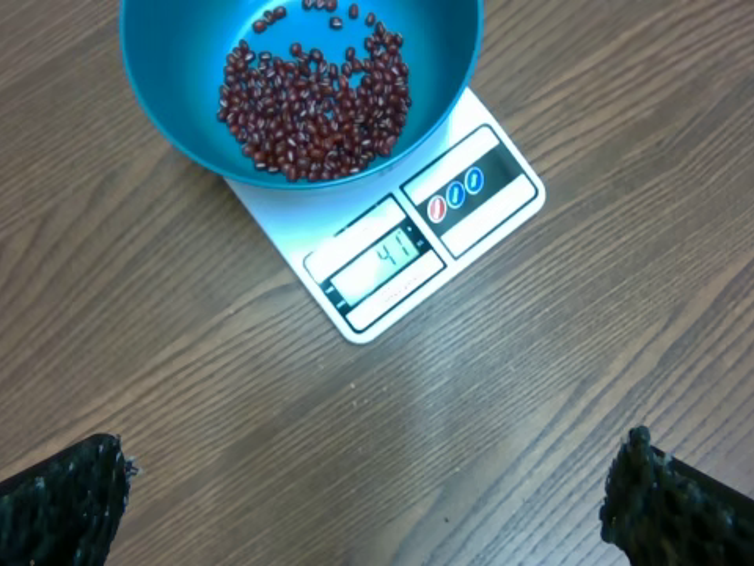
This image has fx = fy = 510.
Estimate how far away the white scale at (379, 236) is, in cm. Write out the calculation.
Real size ≈ 15.1 cm
Edges: (291, 266), (490, 115)
Size in pixels = √((490 - 291)² + (266 - 115)²) = 250 px
Depth = focal length · real size / size in pixels = 510 · 15.1 / 250 = 30.8 cm
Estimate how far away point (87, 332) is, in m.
0.316
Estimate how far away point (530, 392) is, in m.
0.311
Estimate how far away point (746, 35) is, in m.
0.340
